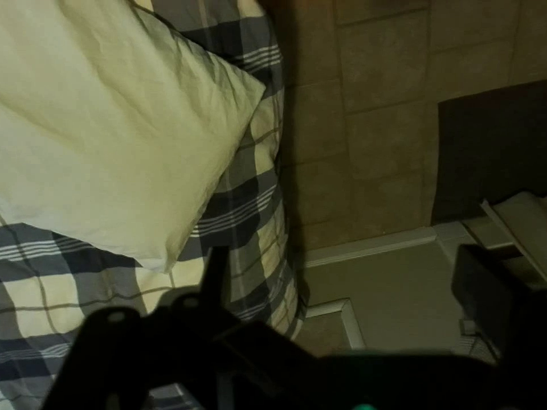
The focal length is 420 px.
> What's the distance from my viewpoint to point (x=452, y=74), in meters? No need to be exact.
1.5
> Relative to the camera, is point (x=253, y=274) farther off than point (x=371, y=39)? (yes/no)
no
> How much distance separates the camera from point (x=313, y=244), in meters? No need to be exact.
1.9
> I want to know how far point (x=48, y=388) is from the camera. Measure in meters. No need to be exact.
1.1
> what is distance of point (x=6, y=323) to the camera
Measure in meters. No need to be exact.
1.0
